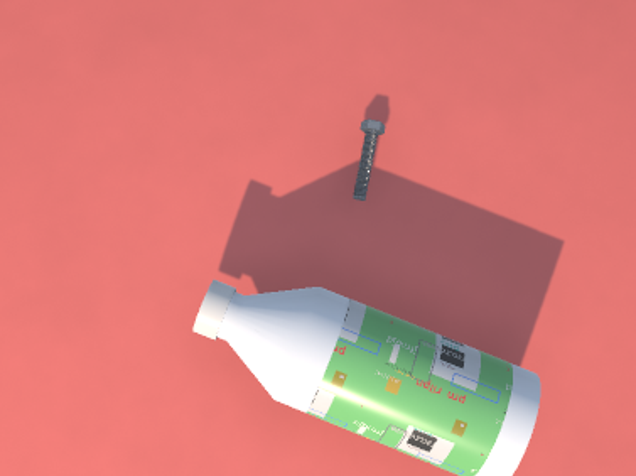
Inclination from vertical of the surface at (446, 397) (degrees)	88
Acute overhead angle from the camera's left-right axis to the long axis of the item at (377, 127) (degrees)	79
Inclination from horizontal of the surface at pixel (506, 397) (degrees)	23
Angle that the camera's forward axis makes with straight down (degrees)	9
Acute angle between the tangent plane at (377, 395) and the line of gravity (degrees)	70
